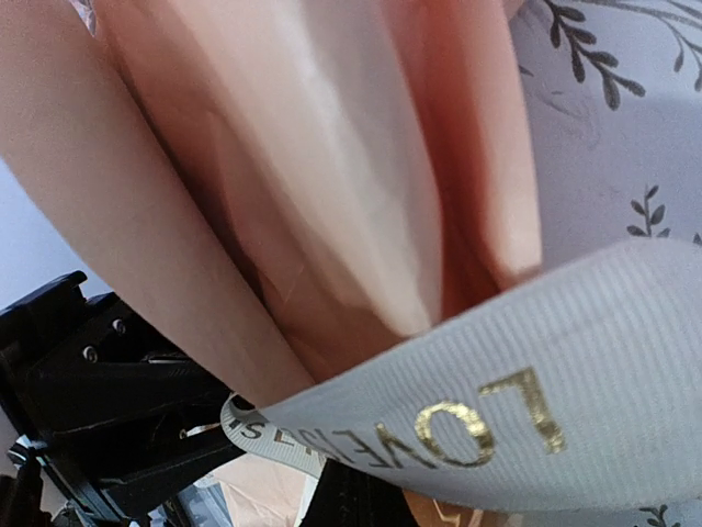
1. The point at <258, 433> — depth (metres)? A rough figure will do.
0.10 m.
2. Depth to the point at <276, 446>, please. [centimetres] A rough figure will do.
9 cm.
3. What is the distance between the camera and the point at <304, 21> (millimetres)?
58 mm.
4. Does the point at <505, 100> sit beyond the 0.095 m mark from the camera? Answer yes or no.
No.
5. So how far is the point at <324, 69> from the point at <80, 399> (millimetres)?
110 mm.
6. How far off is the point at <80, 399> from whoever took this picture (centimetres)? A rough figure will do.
9 cm.
